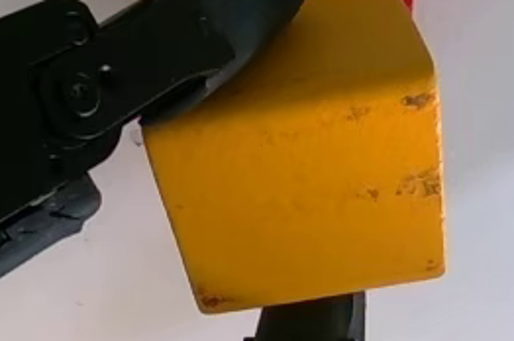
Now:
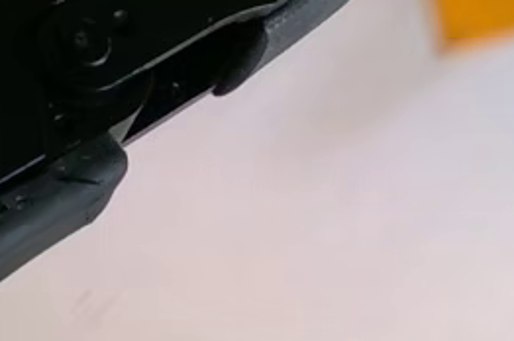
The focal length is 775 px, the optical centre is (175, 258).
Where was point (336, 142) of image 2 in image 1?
[140, 329]
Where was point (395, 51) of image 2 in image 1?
hidden
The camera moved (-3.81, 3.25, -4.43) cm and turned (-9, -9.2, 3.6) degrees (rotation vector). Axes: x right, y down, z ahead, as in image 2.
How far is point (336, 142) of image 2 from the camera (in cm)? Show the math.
Same point in image 1: (140, 329)
Lens distortion: small
Corrected for the turn = (140, 329) rotated by (9, 9.2, -3.6) degrees = (266, 205)
Shift in x = 266 - 336 = -70 px
Pixels from centre = 266 - 175 = 91 px
Depth = (focal length · move right - pixels from centre · move ahead) / shift = (775 · (-3.81) - 91 · (-4.43)) / (-70) = (-2952.75 - (-403.13)) / (-70) = -2549.62 / (-70) = 36.4 cm
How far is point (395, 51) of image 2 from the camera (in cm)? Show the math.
Same point in image 1: hidden, so can't triangulate
Depth by eye ≈ 31.3 cm
